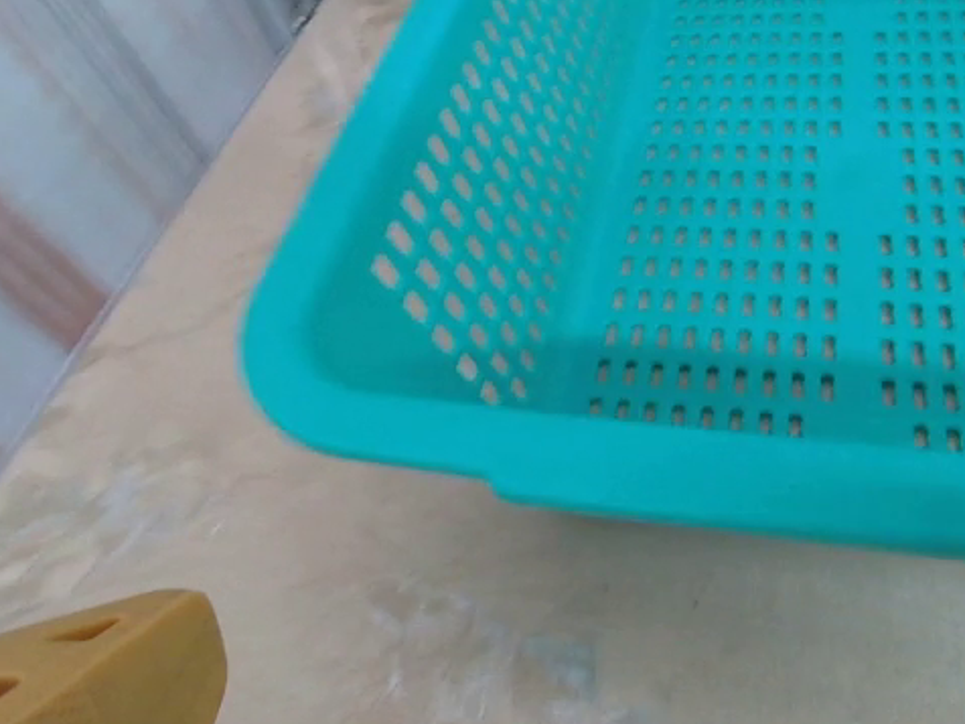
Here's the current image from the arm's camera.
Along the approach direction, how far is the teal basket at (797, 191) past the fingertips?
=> 21.6 centimetres
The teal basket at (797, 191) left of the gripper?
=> no
